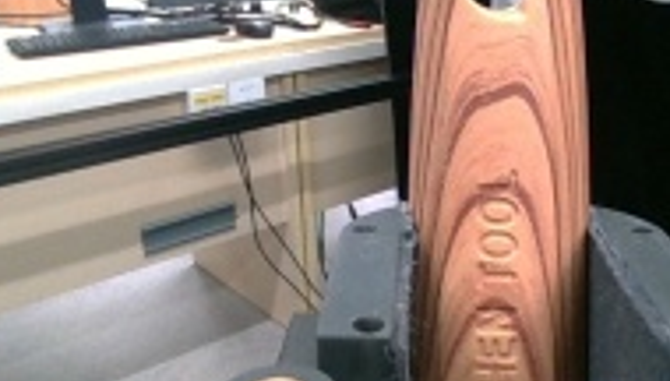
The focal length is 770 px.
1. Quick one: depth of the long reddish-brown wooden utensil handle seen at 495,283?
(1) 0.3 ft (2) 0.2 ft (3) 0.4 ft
1
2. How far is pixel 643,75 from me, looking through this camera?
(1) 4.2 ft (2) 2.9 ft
1
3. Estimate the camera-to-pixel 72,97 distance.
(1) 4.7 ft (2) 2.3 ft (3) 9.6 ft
1
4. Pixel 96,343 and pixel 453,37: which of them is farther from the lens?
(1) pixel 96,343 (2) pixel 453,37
1
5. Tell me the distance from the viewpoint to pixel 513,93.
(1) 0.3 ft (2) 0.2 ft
1
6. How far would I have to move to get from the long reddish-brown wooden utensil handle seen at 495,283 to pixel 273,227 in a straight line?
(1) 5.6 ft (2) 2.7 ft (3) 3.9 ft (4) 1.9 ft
1
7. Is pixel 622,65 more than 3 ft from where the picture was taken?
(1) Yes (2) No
1
